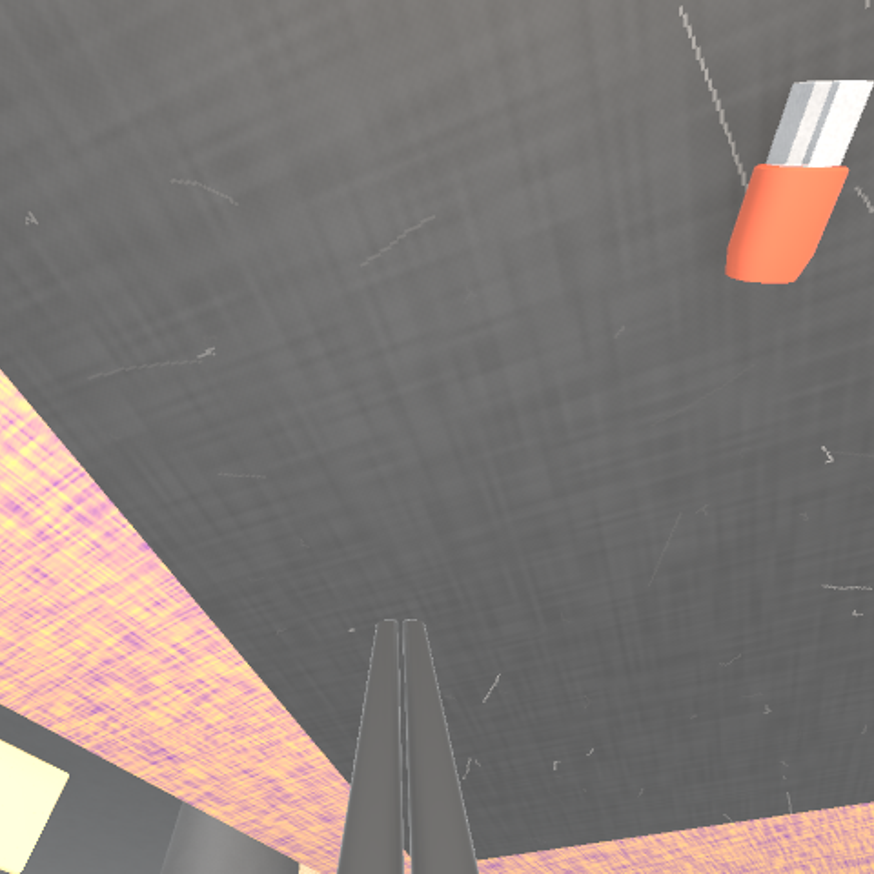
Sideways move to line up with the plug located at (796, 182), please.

right: 8.3cm

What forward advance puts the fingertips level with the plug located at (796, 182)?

about 4.5cm

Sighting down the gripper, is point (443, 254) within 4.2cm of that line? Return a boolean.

false

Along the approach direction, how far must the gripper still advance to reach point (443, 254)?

about 5.8cm

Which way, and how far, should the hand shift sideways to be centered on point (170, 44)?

left: 4.7cm

